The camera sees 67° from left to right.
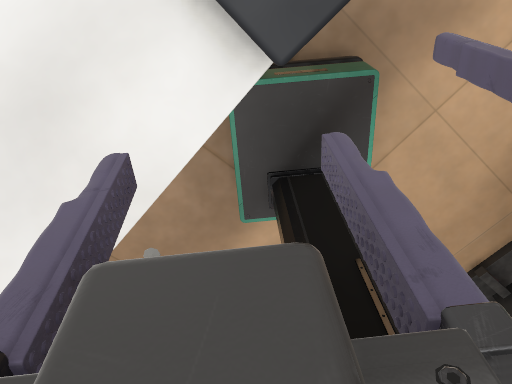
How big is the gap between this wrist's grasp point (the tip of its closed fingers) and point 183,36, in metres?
0.326

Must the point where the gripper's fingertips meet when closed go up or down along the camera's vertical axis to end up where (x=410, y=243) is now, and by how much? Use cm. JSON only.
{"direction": "down", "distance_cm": 2.7}

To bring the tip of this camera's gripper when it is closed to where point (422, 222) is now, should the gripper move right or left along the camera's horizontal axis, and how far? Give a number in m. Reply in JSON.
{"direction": "right", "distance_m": 0.057}

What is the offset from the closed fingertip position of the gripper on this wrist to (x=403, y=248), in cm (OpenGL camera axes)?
(4.9, -2.8, 7.1)

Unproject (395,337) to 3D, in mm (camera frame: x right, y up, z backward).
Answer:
(23, -24, -63)

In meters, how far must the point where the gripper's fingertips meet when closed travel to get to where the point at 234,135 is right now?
0.893

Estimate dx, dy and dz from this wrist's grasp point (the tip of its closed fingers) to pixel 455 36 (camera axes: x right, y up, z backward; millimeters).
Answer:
(134, 81, -69)

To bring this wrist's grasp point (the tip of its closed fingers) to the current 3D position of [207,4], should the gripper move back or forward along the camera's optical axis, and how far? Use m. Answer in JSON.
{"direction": "forward", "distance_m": 0.258}

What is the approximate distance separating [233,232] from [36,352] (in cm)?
143.4

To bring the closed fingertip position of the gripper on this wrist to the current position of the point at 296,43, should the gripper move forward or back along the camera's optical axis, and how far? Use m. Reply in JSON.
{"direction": "forward", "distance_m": 0.228}

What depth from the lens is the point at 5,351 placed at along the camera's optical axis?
78 mm

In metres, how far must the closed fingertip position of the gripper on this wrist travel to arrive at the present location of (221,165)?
1.199

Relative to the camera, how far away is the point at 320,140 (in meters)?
1.073

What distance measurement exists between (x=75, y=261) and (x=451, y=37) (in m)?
0.242

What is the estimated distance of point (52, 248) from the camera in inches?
4.19

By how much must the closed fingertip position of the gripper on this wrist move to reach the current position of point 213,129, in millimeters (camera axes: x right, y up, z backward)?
(-43, 67, -332)

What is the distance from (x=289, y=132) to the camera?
1.054 meters

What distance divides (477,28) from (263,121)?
744 millimetres

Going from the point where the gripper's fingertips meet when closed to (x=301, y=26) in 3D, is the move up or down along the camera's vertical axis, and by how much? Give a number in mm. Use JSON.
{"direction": "up", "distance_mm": 152}

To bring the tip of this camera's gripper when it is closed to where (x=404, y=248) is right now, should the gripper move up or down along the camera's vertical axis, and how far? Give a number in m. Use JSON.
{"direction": "down", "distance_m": 0.028}
